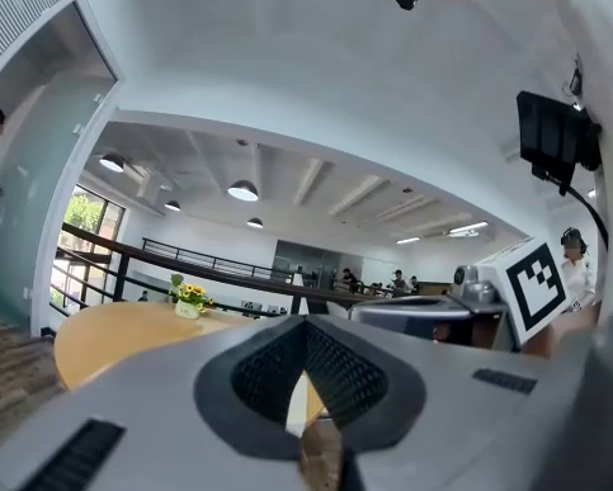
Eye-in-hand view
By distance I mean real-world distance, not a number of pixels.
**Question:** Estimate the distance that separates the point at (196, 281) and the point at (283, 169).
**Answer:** approx. 387.8 cm

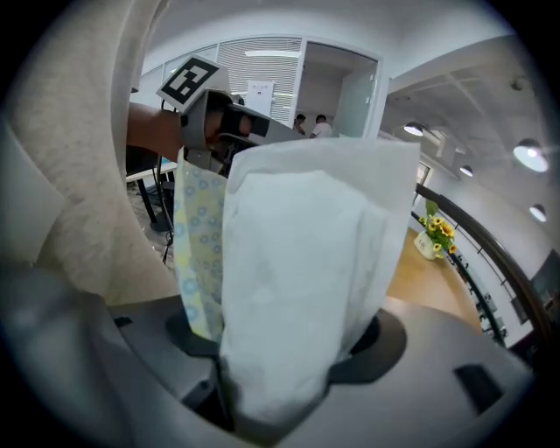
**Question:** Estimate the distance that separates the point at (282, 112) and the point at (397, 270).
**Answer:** approx. 158.8 cm

